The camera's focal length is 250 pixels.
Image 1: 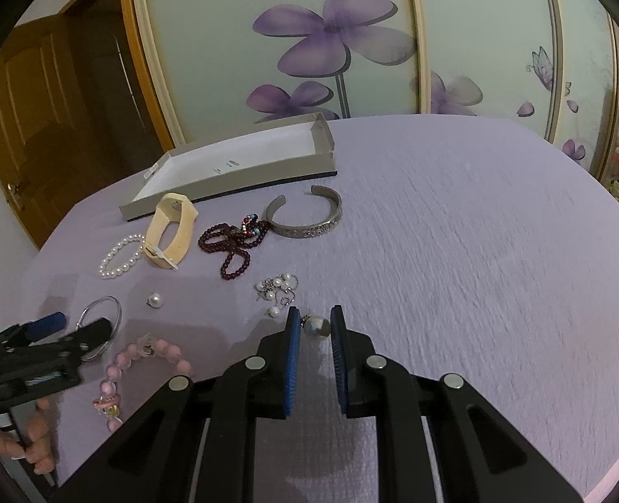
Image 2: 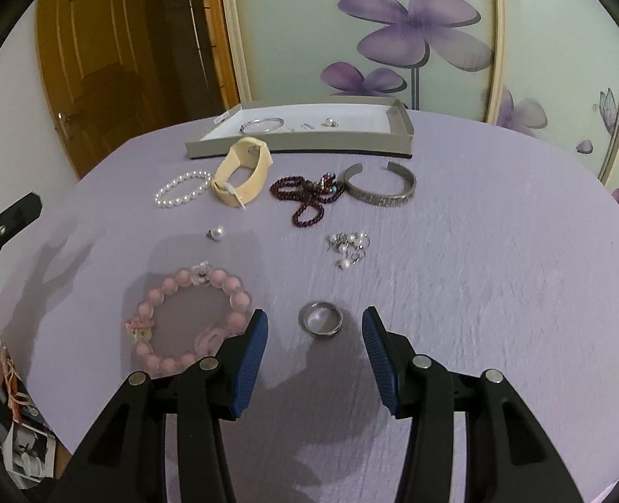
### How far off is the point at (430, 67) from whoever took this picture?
541 millimeters.

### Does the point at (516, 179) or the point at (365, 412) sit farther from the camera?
The point at (516, 179).

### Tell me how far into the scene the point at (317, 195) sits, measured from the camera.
212 millimeters.

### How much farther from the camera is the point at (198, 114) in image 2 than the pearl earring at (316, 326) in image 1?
1733 millimeters.

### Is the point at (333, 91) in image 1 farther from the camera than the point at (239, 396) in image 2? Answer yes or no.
Yes.

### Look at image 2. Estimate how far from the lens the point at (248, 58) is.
622 millimeters.

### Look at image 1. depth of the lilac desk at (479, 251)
162 millimeters.

